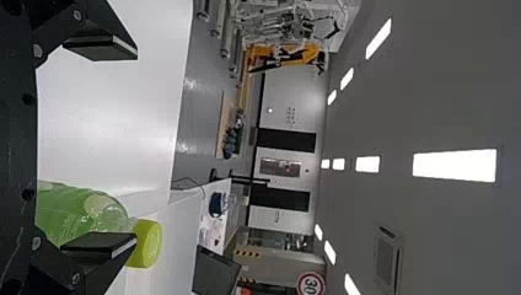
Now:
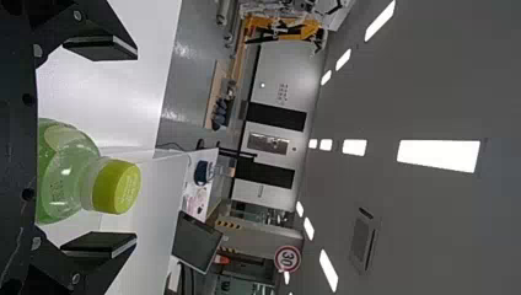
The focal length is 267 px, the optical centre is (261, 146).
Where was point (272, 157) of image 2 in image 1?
[285, 181]
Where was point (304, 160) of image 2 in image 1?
[318, 181]
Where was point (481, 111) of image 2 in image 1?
[492, 118]
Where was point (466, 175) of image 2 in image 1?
[488, 185]
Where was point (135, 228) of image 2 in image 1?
[156, 269]
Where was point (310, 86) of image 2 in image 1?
[316, 107]
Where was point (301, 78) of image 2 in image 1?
[307, 100]
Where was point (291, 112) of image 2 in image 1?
[301, 134]
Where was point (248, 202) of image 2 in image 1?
[266, 228]
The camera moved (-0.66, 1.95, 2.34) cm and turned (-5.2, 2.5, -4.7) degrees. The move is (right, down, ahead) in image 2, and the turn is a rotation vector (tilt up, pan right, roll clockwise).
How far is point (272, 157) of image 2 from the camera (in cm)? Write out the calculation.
Match in image 1: (285, 181)
Lens distortion: small
Corrected for the turn = (285, 181) rotated by (5.2, -2.5, 4.7) degrees = (271, 158)
Parallax in x = 271 - 272 = -1 px, too small to triangulate
Depth ~ 799.9 cm
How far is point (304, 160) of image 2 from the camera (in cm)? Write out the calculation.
Match in image 1: (318, 181)
Lens distortion: small
Corrected for the turn = (318, 181) rotated by (5.2, -2.5, 4.7) degrees = (303, 160)
Parallax in x = 303 - 304 = -1 px, too small to triangulate
Depth ~ 844.8 cm
